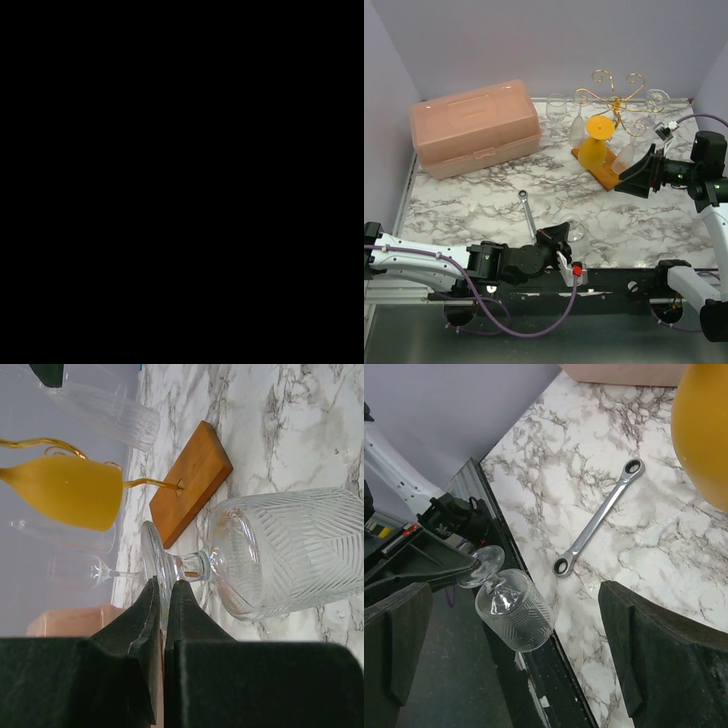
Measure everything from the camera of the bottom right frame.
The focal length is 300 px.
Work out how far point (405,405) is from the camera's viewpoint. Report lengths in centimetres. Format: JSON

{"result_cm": 70.3}

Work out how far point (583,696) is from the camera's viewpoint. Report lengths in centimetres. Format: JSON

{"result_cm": 41.5}

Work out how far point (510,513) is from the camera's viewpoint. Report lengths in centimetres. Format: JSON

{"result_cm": 65.6}

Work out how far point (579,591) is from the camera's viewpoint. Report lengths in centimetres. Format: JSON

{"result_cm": 47.6}

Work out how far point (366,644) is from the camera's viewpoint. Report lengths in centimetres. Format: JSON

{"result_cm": 8.4}

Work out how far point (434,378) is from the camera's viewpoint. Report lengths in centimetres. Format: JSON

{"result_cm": 69.0}

